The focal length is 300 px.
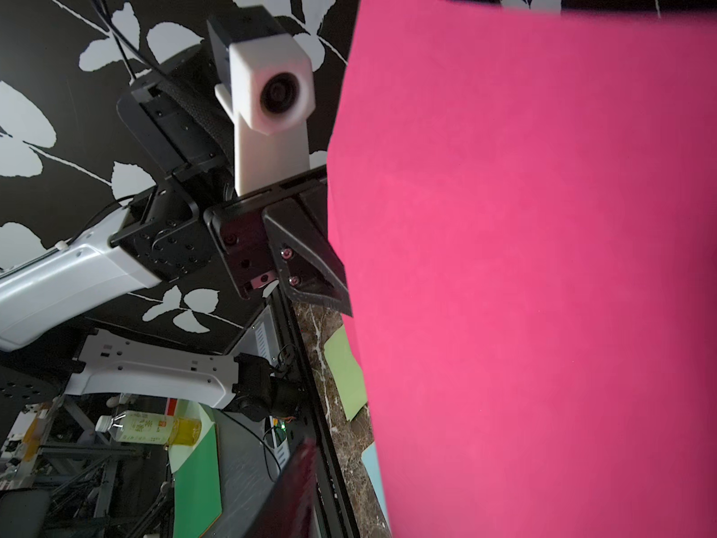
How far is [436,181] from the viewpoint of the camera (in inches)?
1.90

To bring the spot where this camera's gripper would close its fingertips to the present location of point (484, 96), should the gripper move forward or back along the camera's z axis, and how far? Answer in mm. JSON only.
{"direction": "back", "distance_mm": 50}

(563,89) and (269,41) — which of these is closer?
(563,89)

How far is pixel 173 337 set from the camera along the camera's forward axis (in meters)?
0.761

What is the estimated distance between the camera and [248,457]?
601 mm

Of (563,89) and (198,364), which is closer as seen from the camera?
(563,89)

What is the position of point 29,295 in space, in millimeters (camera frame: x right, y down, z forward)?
(-272, 20, 244)

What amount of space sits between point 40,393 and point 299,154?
0.378 metres

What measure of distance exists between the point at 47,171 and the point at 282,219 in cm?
59.9

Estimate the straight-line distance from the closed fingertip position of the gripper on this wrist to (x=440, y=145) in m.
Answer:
0.086

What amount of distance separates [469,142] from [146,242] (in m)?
0.267

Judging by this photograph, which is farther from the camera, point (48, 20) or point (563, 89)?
point (48, 20)

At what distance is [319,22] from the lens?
539 millimetres

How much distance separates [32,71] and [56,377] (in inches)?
16.38

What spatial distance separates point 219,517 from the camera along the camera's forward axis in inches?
23.24

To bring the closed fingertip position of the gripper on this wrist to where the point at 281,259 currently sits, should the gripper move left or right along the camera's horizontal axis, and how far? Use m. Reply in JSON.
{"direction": "left", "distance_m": 0.042}

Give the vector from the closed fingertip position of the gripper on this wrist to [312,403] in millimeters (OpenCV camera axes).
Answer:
(-84, 175, 445)

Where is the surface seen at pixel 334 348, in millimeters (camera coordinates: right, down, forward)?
(-45, 137, 556)

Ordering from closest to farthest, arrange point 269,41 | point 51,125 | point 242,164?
point 269,41 < point 242,164 < point 51,125

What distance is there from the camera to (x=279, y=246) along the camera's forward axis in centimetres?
16.1

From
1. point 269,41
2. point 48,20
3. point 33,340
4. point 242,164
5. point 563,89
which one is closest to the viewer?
point 563,89

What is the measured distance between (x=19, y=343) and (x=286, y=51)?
1.153ft

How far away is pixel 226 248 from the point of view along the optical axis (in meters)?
0.177

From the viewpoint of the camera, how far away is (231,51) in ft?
0.404

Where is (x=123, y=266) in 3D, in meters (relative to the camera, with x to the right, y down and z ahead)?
(-0.191, -0.002, 0.241)

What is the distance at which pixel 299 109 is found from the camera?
14.2cm

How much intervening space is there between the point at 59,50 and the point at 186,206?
0.427m
